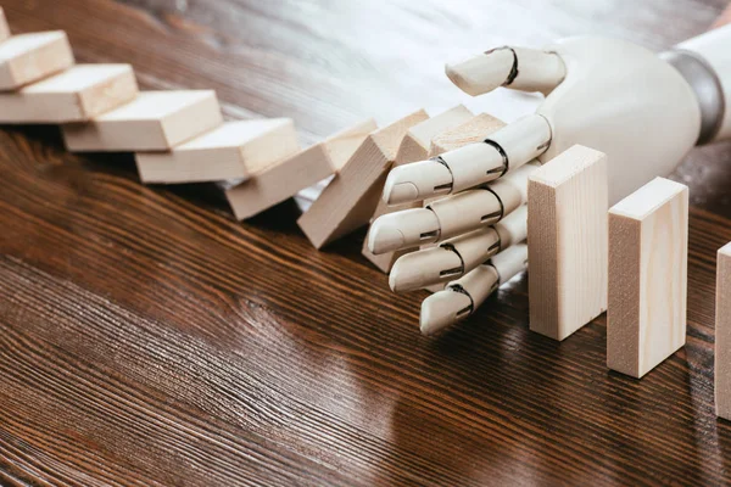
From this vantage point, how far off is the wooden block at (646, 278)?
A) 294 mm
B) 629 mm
B
